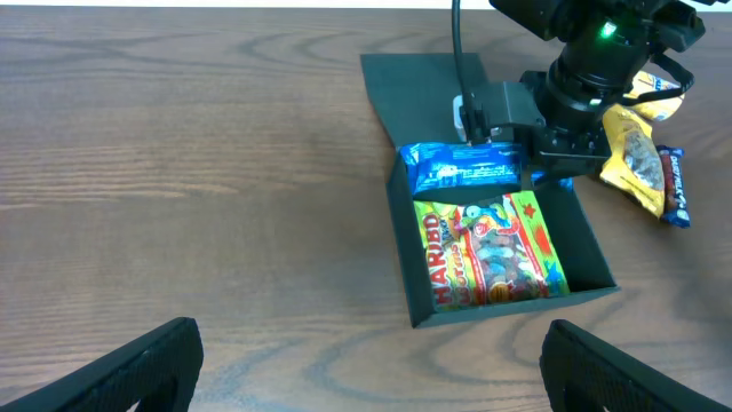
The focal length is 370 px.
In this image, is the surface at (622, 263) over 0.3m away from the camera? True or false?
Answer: true
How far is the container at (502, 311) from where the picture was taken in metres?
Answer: 0.386m
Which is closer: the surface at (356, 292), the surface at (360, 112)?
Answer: the surface at (356, 292)
